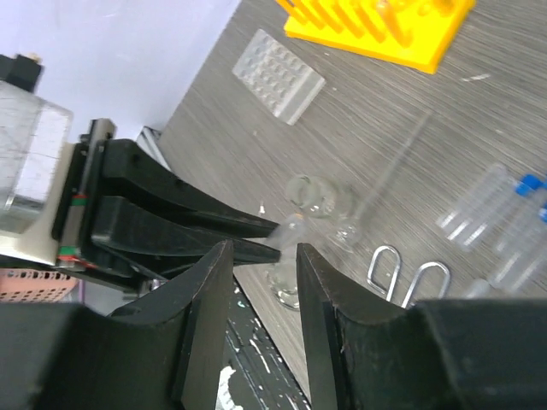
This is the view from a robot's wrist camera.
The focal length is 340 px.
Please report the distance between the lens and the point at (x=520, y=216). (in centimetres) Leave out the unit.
28.6
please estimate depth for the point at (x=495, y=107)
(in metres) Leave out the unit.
0.312
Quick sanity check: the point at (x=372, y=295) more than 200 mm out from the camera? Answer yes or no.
No.
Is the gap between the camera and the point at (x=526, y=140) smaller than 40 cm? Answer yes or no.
Yes.
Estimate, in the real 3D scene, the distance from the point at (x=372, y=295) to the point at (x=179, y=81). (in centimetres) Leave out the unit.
70.2
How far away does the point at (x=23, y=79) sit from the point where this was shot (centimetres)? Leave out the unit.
11.0
